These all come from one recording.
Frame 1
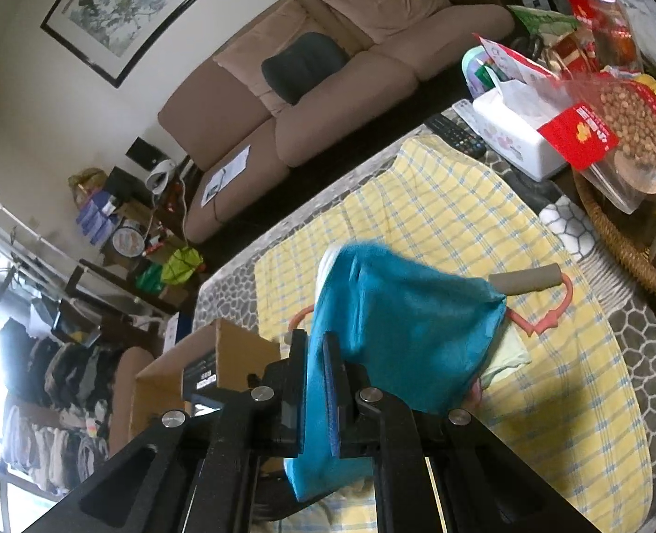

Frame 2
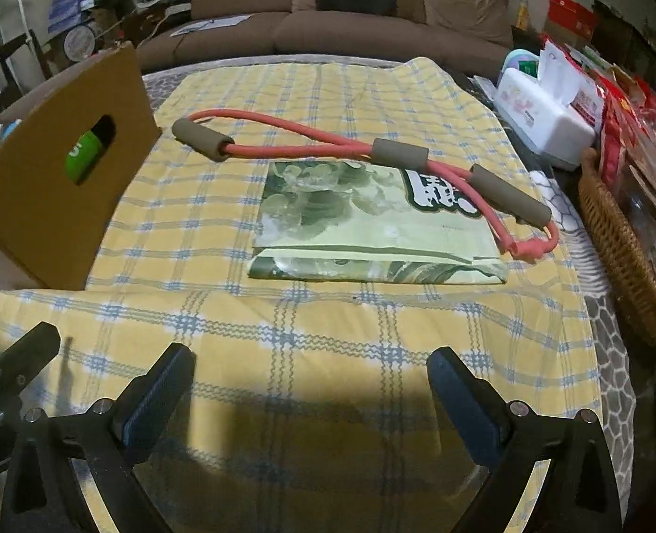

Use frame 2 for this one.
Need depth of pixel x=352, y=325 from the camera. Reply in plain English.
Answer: That's 0.12 metres.
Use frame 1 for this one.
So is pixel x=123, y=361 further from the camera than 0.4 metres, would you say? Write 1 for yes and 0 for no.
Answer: 1
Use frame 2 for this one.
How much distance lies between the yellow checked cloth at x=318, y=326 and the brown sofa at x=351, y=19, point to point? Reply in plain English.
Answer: ~1.22 metres
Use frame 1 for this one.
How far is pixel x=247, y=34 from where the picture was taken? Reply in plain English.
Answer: 1.08 metres.
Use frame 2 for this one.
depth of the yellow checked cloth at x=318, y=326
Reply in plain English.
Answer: About 0.12 metres.
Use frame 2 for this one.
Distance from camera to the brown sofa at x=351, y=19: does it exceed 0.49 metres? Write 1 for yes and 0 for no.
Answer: 1
